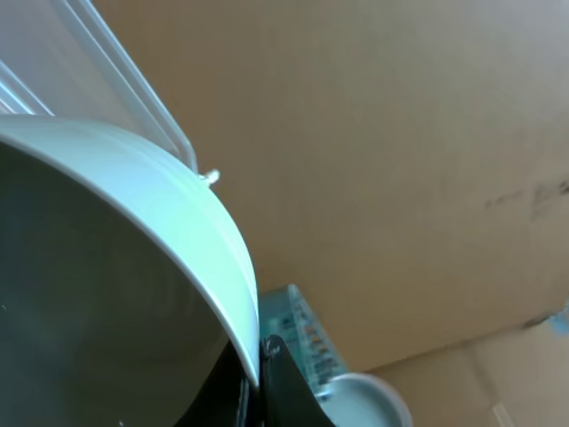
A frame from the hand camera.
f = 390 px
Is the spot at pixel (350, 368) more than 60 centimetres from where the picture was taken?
yes

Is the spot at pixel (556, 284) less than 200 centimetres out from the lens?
yes

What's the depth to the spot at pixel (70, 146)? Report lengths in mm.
74 millimetres, roughly.

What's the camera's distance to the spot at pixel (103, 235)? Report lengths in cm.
Estimated at 11.9 centimetres.

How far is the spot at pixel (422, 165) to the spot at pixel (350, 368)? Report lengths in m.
About 0.773 metres.

